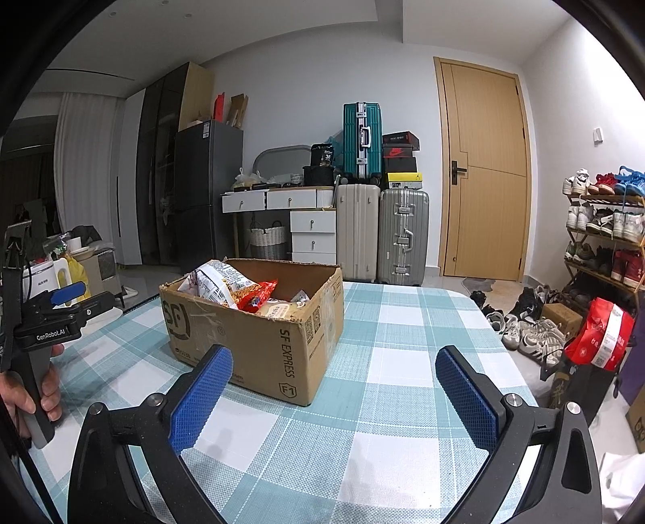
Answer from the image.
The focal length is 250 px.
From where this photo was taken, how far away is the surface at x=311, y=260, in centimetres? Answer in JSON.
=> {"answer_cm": 208}
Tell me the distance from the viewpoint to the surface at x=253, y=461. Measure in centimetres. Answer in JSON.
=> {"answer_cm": 17}
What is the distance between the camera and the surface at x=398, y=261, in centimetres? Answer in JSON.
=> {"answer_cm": 189}
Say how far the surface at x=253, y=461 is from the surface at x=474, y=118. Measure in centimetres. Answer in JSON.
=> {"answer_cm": 284}
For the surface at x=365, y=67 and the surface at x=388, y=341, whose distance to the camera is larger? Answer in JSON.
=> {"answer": "surface at x=365, y=67"}
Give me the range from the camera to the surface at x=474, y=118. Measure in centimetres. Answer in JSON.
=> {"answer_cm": 180}
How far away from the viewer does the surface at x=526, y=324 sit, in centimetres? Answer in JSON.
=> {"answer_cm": 117}
